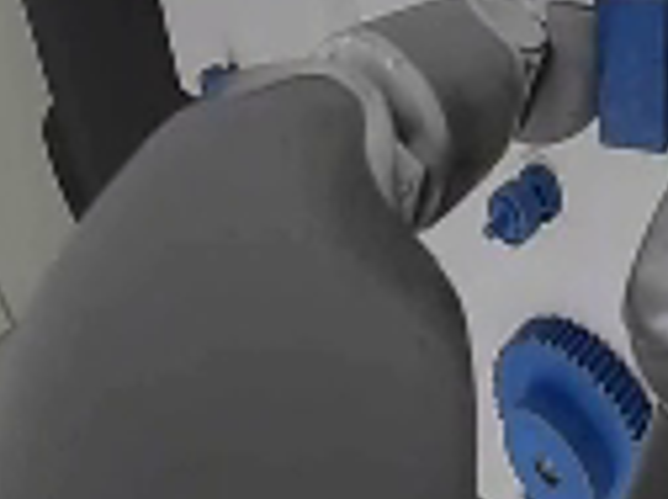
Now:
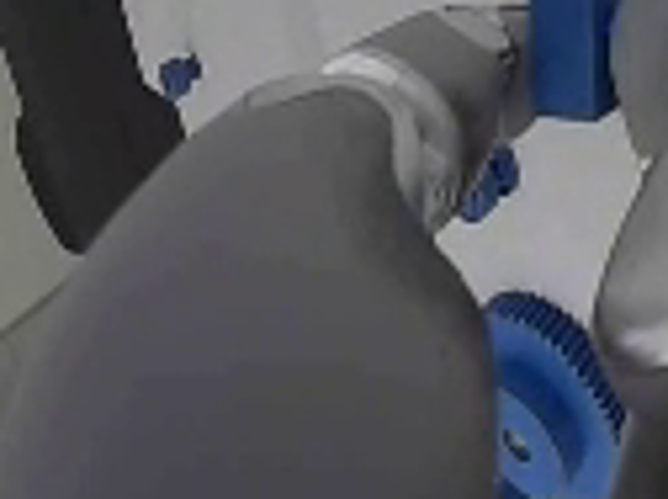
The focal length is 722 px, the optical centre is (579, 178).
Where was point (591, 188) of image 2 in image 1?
[636, 219]
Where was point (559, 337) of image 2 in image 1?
[594, 363]
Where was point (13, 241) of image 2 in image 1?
[39, 236]
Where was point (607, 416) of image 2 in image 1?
[634, 435]
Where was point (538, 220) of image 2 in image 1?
[581, 246]
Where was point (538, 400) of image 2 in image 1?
[568, 425]
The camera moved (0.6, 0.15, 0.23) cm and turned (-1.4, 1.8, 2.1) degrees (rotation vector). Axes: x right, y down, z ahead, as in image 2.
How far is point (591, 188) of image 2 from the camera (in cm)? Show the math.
In image 1: (636, 219)
Lens distortion: too large to triangulate
Depth by eye ≈ 17.8 cm
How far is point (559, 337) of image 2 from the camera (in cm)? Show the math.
In image 1: (594, 363)
Lens distortion: too large to triangulate
Depth by eye ≈ 19.9 cm
